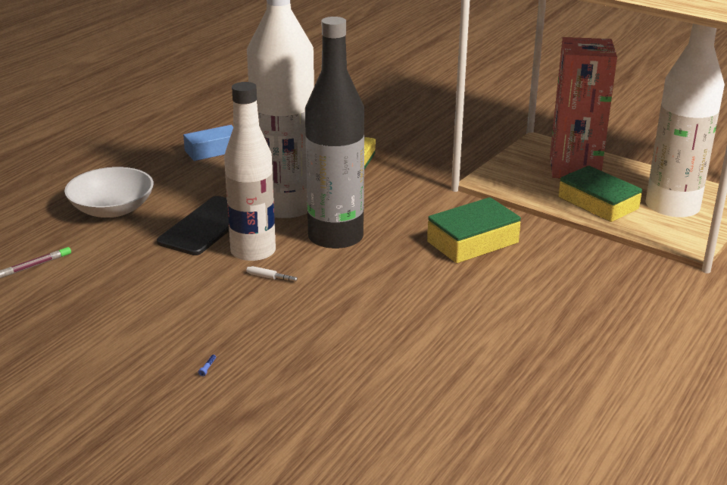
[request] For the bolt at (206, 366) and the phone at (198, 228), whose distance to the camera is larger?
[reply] The phone is more distant.
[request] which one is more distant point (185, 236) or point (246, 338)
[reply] Point (185, 236) lies farther out.
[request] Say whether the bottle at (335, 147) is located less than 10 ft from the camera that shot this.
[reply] Yes.
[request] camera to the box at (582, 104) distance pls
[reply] Around 4.9 ft.
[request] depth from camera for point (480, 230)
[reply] 4.5 ft or so.
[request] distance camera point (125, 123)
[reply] About 5.7 ft from the camera.
